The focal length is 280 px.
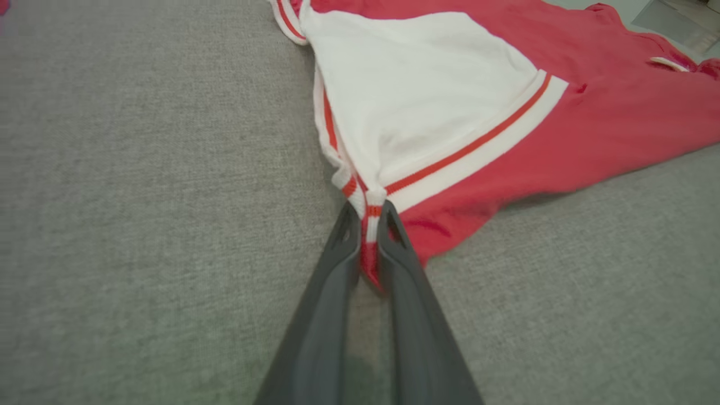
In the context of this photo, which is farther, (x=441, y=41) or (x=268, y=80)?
(x=441, y=41)

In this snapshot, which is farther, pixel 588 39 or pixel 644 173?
pixel 588 39

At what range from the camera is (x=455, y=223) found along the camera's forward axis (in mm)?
107

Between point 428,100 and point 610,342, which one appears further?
point 428,100

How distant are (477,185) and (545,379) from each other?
0.070 metres

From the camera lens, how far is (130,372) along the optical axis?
6.9 cm

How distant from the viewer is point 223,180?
0.335 ft

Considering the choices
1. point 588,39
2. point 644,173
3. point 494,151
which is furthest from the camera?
point 588,39

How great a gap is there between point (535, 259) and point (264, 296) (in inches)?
3.97

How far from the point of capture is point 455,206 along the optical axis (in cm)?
10.7

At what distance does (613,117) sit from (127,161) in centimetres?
25.6

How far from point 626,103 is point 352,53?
18.4 centimetres

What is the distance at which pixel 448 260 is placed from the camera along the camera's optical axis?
100 mm

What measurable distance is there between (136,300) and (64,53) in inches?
5.58

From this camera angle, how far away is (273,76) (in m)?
0.140

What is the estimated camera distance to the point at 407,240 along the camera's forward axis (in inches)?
3.26

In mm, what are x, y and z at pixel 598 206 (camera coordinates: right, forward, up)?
(113, 127, -6)

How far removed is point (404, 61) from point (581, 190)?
112 millimetres

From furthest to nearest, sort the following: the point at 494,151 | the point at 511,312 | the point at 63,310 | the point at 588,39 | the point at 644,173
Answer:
the point at 588,39, the point at 644,173, the point at 494,151, the point at 511,312, the point at 63,310

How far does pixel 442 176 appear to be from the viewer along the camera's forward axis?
0.115 m

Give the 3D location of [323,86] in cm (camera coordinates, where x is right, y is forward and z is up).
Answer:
(-1.7, 12.8, 5.0)

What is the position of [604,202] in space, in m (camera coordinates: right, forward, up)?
(0.118, 0.129, -0.005)

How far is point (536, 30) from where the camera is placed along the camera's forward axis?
0.226 metres
